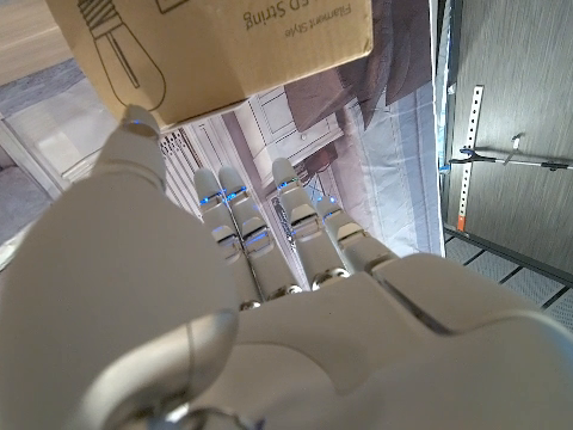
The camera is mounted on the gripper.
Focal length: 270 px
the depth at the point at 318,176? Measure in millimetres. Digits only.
619
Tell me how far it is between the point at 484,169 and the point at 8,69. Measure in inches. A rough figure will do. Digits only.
81
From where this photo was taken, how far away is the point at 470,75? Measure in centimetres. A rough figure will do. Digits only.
158
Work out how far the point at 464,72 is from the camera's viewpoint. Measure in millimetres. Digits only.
1600
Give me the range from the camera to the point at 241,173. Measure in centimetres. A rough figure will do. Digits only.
54
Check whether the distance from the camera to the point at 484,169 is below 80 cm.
No.
